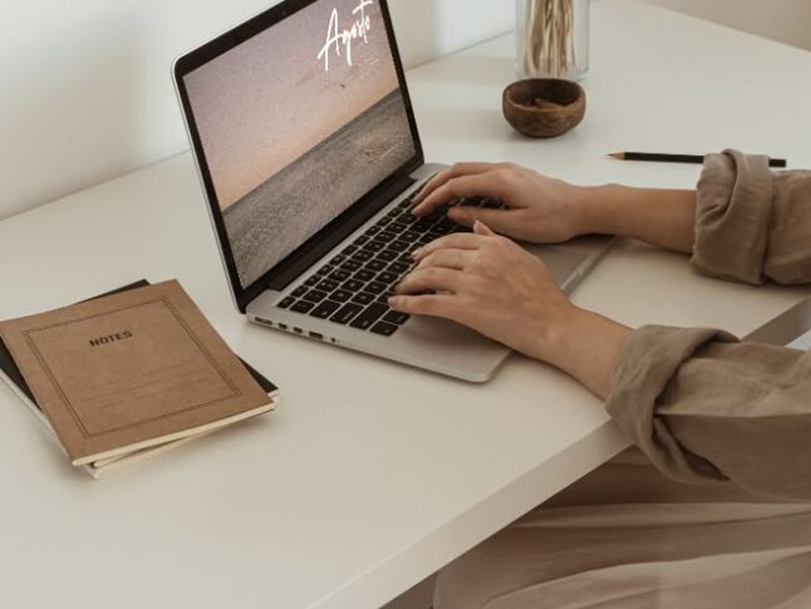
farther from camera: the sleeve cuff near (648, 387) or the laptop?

laptop

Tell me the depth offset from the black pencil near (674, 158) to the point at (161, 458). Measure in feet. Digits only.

-1.4

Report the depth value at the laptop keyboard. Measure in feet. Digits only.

6.4

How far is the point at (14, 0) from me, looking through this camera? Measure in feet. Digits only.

6.7

